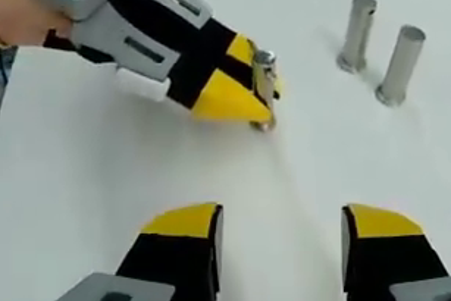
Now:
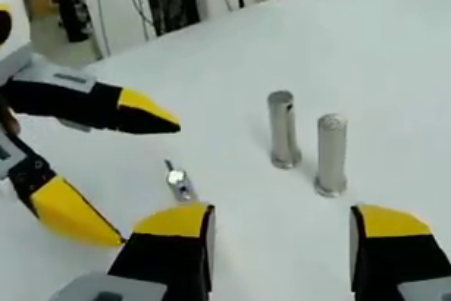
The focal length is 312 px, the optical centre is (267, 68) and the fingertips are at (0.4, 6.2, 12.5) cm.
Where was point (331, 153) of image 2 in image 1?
[402, 63]
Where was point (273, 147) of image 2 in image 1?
[344, 49]
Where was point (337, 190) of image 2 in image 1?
[396, 100]
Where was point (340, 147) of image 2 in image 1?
[412, 60]
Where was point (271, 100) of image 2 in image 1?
[355, 2]
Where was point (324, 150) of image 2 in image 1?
[397, 59]
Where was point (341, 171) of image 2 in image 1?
[405, 84]
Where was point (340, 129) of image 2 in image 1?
[418, 42]
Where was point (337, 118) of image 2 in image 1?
[419, 30]
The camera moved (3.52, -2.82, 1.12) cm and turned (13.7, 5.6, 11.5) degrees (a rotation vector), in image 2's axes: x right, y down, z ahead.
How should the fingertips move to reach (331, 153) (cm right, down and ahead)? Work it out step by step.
In image 1: (402, 63)
Lens distortion: too large to triangulate
Estimated depth ≈ 19.5 cm
Right of the camera ≈ 4.2 cm
Down from the camera ≈ 5.6 cm
From the fingertips = (right, down, depth) - fingertips = (4.2, 5.6, 19.5) - (0.4, 6.2, 12.5) = (3.8, -0.6, 7.0) cm
Between the fingers? no
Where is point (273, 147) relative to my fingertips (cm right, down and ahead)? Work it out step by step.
In image 1: (344, 49)
Lens distortion: small
With the camera's turn undone = (344, 49) rotated by (-13.7, -5.6, -11.5) degrees = (315, 111)
Disparity in x = 315 - 273 = 42 px
Pixels from centre = 315 - 267 = 48 px
Depth = (focal length · move right - pixels from centre · move ahead) / disparity = (312 · 3.52 - 48 · 1.12) / 42 = (1098.24 - 53.76) / 42 = 1044.48 / 42 = 24.9 cm
Right of the camera ≈ 0.6 cm
Down from the camera ≈ 6.5 cm
From the fingertips = (right, down, depth) - fingertips = (0.6, 6.5, 24.9) - (0.4, 6.2, 12.5) = (0.2, 0.3, 12.4) cm
Between the fingers? no
